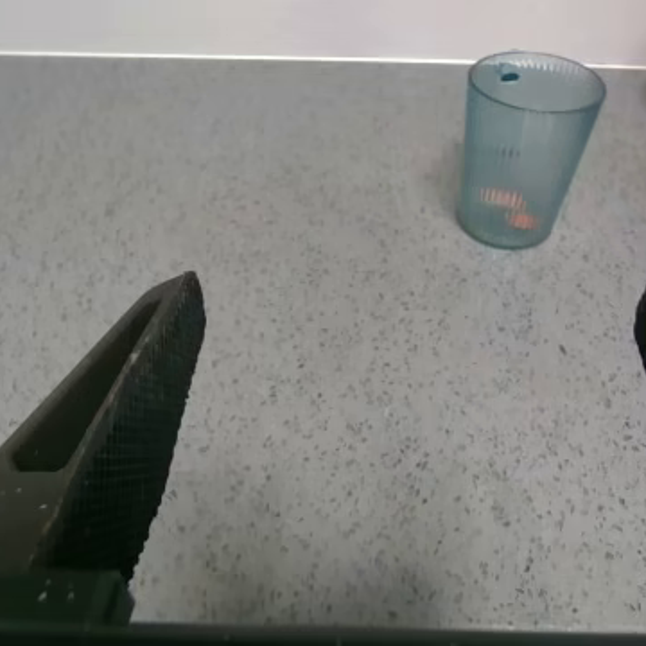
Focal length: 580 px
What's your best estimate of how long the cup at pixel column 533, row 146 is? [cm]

13.1 cm

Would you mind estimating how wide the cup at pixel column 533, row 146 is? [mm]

72 mm

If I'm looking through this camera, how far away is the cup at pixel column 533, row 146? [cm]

34.7 cm

